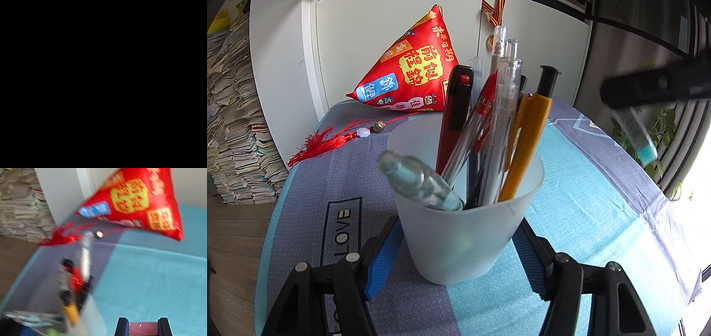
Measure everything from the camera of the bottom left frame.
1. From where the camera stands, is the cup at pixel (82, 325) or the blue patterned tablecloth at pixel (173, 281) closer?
the cup
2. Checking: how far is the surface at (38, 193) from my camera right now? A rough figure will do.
39 in
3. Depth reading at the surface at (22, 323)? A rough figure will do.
6 in
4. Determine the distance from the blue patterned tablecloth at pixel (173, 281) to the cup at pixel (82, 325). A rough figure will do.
7 in
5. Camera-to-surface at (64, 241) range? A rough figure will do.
15 in
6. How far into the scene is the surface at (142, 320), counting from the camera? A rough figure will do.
9 in
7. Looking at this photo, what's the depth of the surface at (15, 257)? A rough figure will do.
51 in
